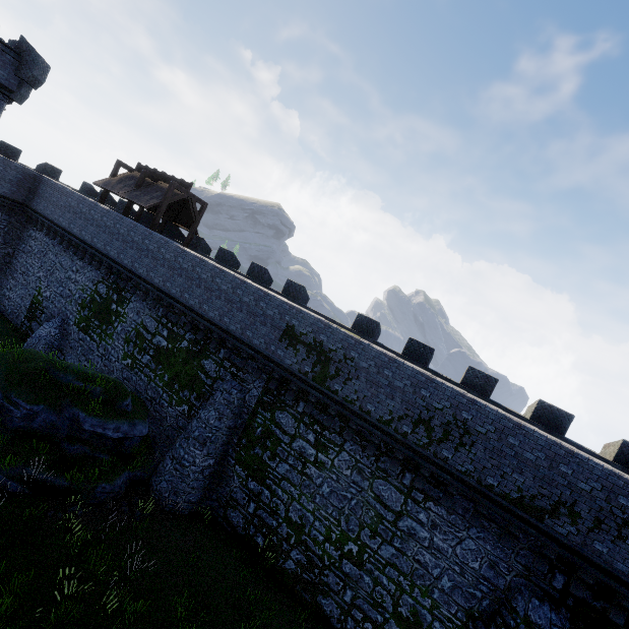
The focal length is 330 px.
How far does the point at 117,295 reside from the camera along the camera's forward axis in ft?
65.6

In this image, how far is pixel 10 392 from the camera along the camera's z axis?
13.2 m

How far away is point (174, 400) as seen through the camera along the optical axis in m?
17.0

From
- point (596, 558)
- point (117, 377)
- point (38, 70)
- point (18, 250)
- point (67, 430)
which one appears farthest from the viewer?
point (18, 250)

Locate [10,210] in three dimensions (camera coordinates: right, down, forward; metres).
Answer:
(-23.02, -7.87, 24.78)

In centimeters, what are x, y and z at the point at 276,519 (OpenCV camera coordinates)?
(-159, 869, 1384)

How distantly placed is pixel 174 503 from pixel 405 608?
9870 mm

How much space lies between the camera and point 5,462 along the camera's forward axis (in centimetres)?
1174

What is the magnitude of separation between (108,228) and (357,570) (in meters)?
22.5

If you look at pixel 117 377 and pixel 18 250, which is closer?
pixel 117 377

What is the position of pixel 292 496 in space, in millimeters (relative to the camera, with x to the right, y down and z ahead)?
(-939, 7640, 13720)

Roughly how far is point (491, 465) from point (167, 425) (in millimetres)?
14863

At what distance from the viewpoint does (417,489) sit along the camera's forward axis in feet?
38.9

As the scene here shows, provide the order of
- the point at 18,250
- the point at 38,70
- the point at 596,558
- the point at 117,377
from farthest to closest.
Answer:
the point at 18,250
the point at 38,70
the point at 117,377
the point at 596,558

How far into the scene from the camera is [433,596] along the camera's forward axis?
11.2 m

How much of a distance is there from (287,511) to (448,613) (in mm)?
6541

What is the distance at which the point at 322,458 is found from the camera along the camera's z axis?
13.4 metres

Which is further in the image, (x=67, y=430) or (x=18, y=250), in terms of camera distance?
(x=18, y=250)

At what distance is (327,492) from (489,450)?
637 cm

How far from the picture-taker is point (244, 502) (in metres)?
14.6

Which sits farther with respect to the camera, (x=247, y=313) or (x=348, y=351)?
(x=247, y=313)

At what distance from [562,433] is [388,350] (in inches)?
308

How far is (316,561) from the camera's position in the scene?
42.4 feet
